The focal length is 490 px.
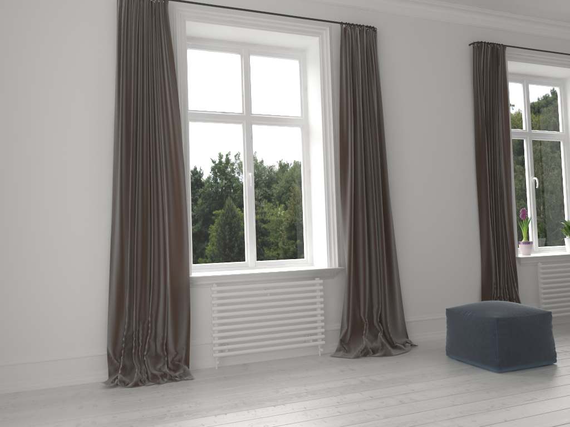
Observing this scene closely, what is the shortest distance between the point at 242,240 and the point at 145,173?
42.3 inches

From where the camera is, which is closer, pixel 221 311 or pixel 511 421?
pixel 511 421

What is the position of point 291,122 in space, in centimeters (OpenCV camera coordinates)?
(6, -80, 433)

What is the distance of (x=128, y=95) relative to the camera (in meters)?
3.45

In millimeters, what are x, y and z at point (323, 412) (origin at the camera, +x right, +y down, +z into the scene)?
(203, 1058, 2624)

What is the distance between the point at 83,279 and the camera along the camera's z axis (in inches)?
133

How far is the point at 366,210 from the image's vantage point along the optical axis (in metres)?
4.06

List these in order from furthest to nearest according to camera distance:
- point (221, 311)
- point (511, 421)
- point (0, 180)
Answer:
1. point (221, 311)
2. point (0, 180)
3. point (511, 421)

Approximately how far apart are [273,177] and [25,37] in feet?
6.87

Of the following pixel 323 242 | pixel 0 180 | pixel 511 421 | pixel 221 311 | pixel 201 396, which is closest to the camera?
pixel 511 421

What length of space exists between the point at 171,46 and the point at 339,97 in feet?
4.53

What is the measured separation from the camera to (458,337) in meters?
3.48

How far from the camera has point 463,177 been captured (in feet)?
15.0

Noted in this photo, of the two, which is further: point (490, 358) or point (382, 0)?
point (382, 0)

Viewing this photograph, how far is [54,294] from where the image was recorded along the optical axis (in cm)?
330

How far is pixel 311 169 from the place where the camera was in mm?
4321

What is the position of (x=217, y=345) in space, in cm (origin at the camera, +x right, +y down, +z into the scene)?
(-49, 96, 358)

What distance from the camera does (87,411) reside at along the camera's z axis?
9.07 feet

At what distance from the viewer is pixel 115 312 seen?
3.33 m

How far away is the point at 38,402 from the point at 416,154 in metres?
3.43

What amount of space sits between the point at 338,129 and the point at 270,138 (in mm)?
593

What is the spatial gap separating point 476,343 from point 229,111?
261 cm
